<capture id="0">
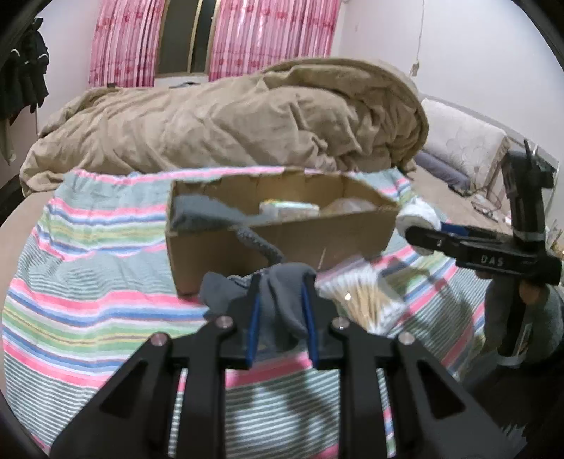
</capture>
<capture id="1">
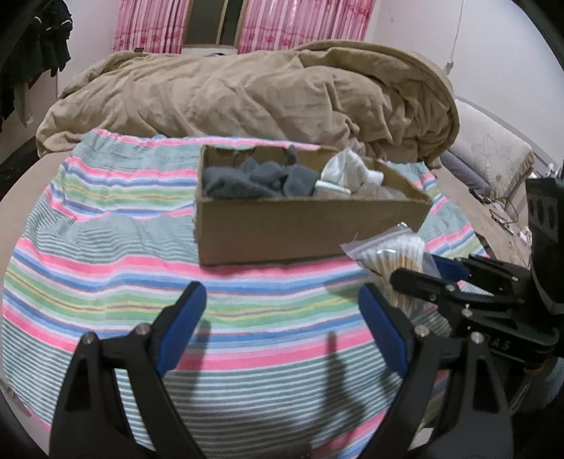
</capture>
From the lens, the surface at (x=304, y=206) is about 155 millimeters away.
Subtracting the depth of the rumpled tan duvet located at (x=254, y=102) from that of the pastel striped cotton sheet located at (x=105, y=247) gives -210 millimeters.
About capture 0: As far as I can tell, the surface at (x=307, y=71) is 460 millimeters from the camera.
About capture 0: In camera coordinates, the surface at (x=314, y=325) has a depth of 78 millimeters.
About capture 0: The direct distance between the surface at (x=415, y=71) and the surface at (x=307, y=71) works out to 1749 millimeters.
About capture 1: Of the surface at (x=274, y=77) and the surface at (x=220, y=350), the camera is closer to the surface at (x=220, y=350).
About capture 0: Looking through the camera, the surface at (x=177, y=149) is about 385 millimeters away.
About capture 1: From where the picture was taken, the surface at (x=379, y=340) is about 84 millimeters away.
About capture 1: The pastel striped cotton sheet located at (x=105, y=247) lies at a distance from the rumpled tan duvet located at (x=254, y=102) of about 363 millimeters.
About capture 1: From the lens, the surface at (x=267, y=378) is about 121 millimeters away.
